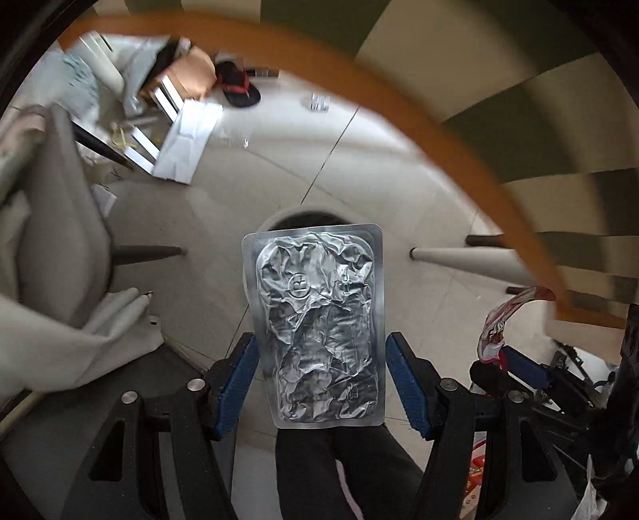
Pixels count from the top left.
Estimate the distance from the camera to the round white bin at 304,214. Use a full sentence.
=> The distance between the lens and the round white bin at 304,214 is 0.406 meters.
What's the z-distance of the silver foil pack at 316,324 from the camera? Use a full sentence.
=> The distance between the camera and the silver foil pack at 316,324 comes out to 0.106 meters.
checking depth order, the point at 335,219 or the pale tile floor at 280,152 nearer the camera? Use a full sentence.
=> From the camera's viewpoint, the closer of the point at 335,219 and the pale tile floor at 280,152 is the point at 335,219.
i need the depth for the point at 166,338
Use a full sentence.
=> Seen from the camera, the point at 166,338 lies at a depth of 0.591 meters.
